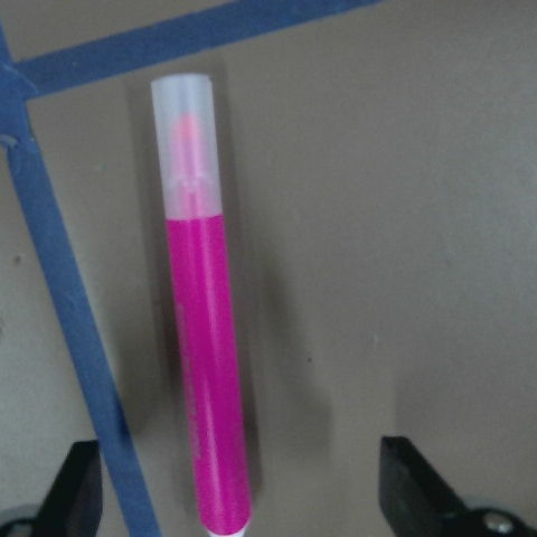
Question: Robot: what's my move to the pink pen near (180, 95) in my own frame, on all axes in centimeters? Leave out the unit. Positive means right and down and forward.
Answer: -2, -10, -2

